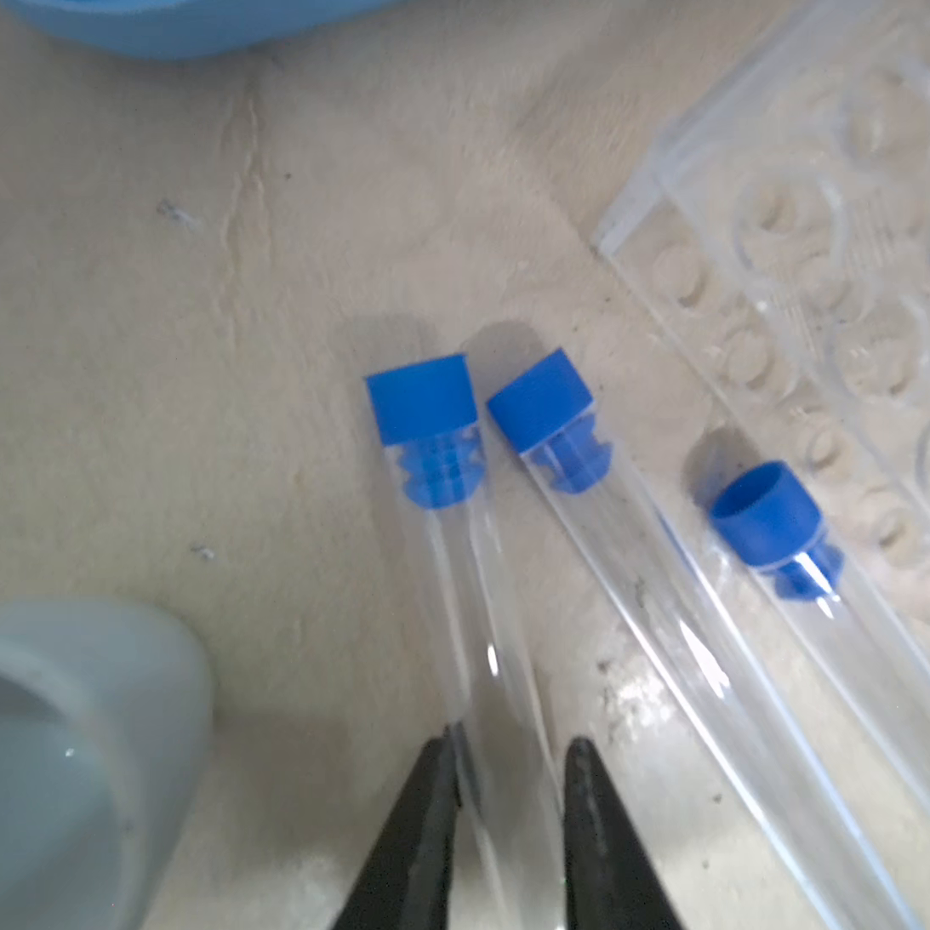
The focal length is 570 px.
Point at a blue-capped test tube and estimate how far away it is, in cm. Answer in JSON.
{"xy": [421, 398], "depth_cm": 9.0}
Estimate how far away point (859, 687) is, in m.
0.109
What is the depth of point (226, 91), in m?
0.096
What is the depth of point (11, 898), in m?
0.074
